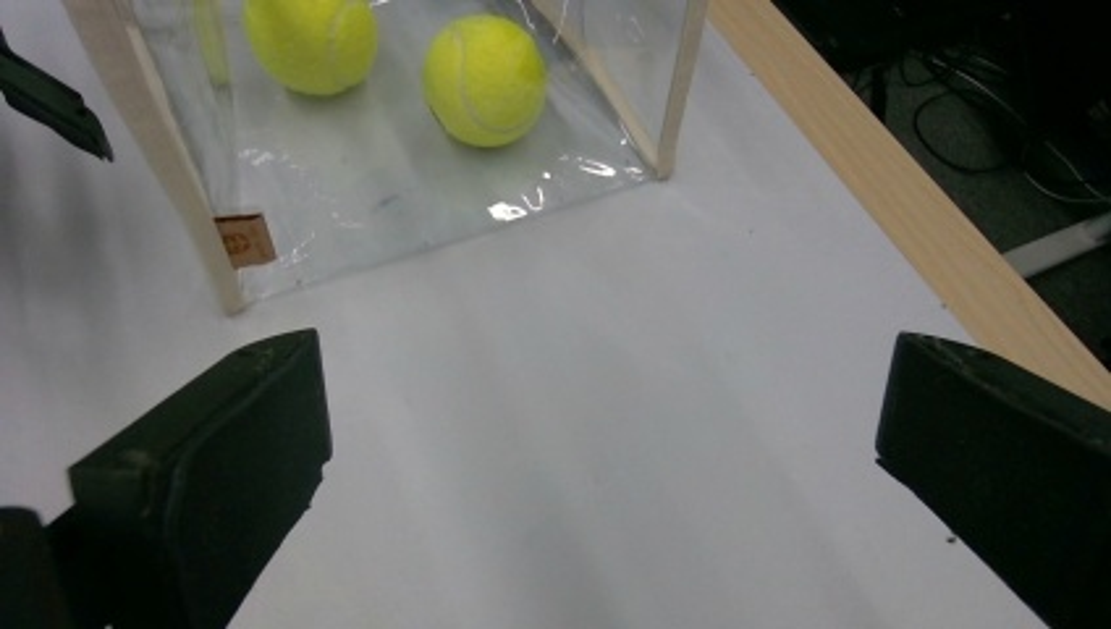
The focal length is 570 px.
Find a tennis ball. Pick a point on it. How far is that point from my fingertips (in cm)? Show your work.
Where the fingertips would meet: at (599, 346), depth ≈ 11.2 cm
Tennis ball: at (483, 61), depth ≈ 28.2 cm
Ahead = object depth - fingertip depth = 28.2 - 11.2 = 17.0 cm
Right of the fingertips ≈ -4.4 cm
Down from the fingertips ≈ -13.1 cm
Straight-line distance = √(ahead² + right² + down²) = √(17.0² + (-4.4)² + (-13.1)²) = 21.9 cm
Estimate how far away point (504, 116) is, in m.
0.296
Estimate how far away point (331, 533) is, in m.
0.226
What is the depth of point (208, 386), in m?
0.070
